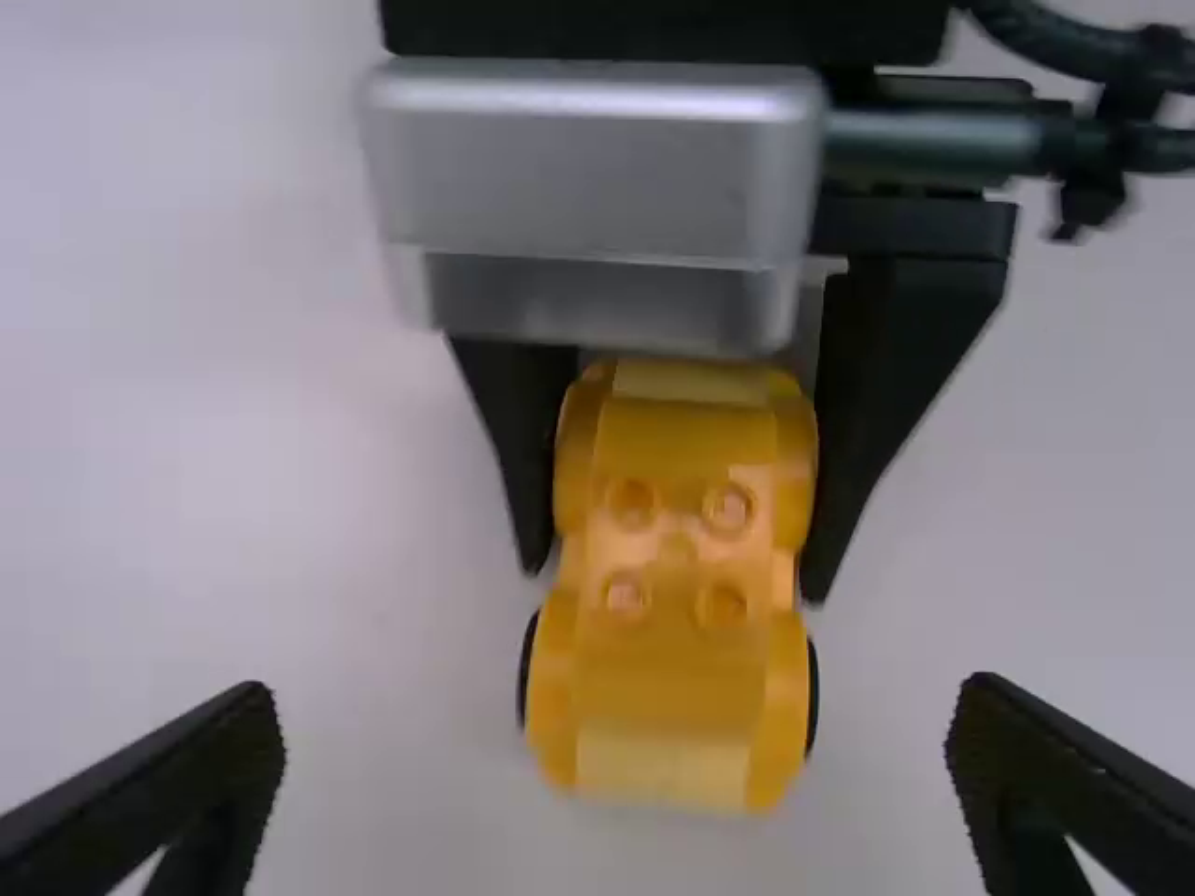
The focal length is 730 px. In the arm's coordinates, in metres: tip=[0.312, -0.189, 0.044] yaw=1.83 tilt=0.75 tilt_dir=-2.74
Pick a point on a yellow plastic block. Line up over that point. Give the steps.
Yellow plastic block: pixel (669, 652)
Going straight down, the gripper lands at: (643, 705)
Error right in the picture ≈ 0.004 m
Error up in the picture ≈ 0.009 m
Picture right, in the arm's axes = (cos(yaw), sin(yaw)) = (cos(1.83), sin(1.83)) = (-0.256, 0.967)
Picture up, in the arm's axes = (-sin(yaw), cos(yaw)) = (-0.967, -0.256)
Move = error right · picture right + error up · picture up = 0.004 · (-0.256, 0.967) + 0.009 · (-0.967, -0.256) = (-0.010, 0.002) m
Goal = tip + move = (0.312, -0.189) + (-0.010, 0.002) = (0.302, -0.187) m
Distance to move = √((-0.010)² + 0.002²) = 0.010 m
Lined up before the move (within 0.02 m)? 0.010 < 0.02, so yes
